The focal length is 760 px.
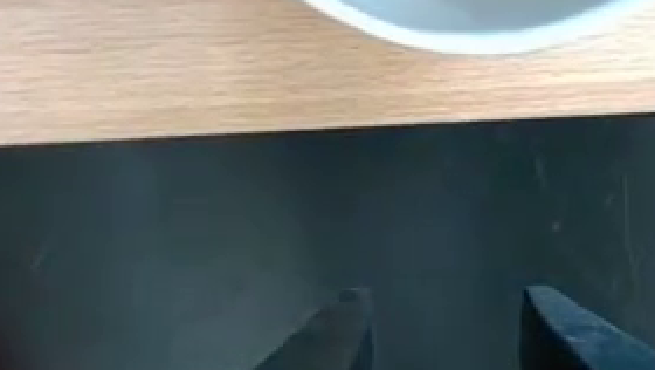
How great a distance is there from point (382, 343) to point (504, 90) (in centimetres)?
11.6

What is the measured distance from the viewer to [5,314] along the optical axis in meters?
0.29

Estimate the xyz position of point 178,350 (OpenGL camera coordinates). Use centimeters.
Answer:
(-5.6, -6.4, -30.0)

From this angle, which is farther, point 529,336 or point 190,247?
point 190,247

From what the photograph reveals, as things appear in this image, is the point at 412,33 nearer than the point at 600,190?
Yes

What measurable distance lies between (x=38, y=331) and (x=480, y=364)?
17.2 centimetres

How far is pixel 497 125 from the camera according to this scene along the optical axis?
294 millimetres

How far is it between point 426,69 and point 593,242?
114 mm

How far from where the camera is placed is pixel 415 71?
24.4 cm

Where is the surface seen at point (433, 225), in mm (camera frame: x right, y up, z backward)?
(42, -16, -299)

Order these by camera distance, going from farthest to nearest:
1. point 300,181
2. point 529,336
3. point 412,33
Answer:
point 300,181, point 412,33, point 529,336

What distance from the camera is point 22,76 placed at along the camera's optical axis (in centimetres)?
23.8

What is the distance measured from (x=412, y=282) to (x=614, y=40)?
0.12 meters

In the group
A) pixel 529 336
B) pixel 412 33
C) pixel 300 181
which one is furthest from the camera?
pixel 300 181

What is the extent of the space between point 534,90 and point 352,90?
6.0 centimetres

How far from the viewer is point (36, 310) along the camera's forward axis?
0.29 m

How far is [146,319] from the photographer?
29.7 centimetres

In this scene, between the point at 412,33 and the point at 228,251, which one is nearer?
the point at 412,33

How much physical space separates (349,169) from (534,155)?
73mm

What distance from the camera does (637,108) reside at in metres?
0.25

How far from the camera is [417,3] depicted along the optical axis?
233mm

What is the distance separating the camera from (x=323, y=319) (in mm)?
92

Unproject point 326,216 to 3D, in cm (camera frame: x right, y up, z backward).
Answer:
(0.0, -1.2, -29.5)
